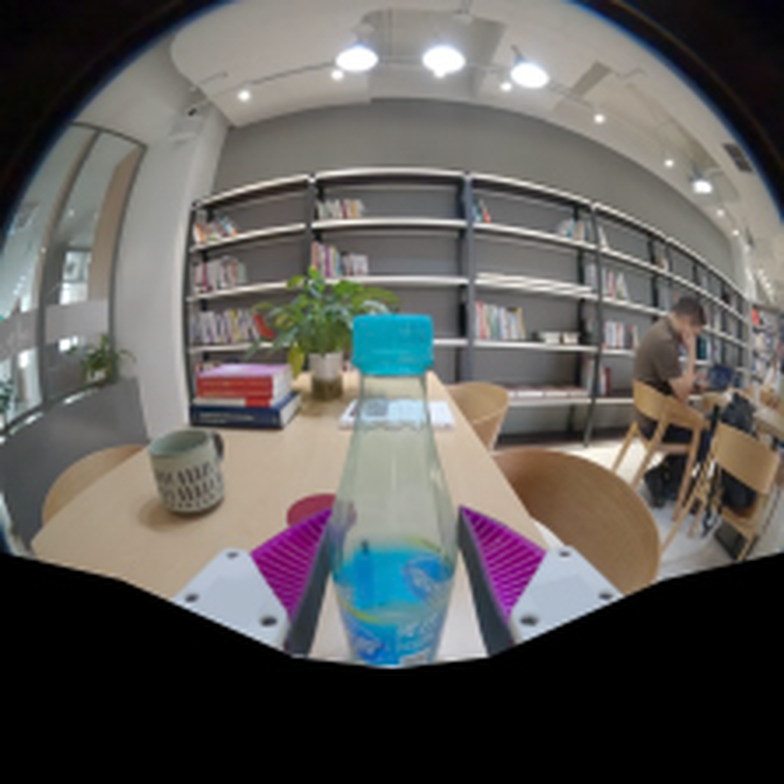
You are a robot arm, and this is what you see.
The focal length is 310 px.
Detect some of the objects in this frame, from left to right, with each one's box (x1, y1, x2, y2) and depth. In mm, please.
- ceramic mug: [147, 430, 224, 514]; 290 mm
- bookshelf: [182, 168, 760, 444]; 2126 mm
- book: [189, 392, 301, 430]; 614 mm
- book: [196, 364, 290, 396]; 615 mm
- green potted plant: [245, 270, 399, 399]; 719 mm
- red coaster: [287, 494, 336, 525]; 359 mm
- book: [340, 399, 455, 430]; 711 mm
- wooden chair: [448, 382, 508, 452]; 1103 mm
- wooden chair: [494, 448, 662, 595]; 428 mm

